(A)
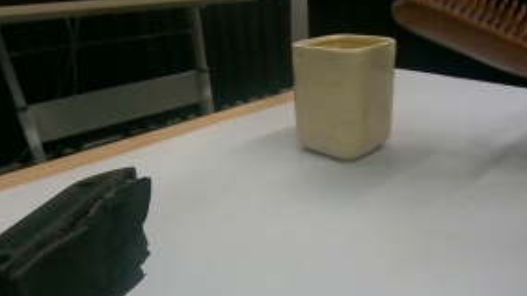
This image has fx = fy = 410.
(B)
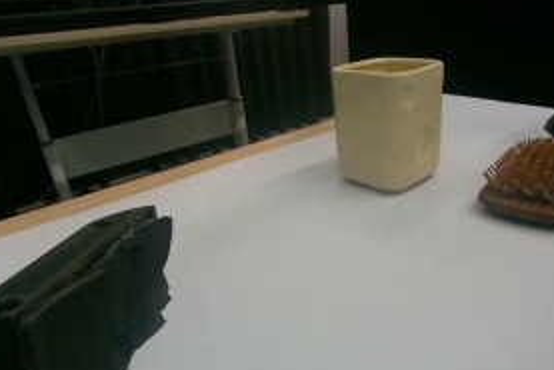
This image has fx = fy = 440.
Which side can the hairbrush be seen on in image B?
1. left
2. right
2
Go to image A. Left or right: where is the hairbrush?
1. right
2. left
1
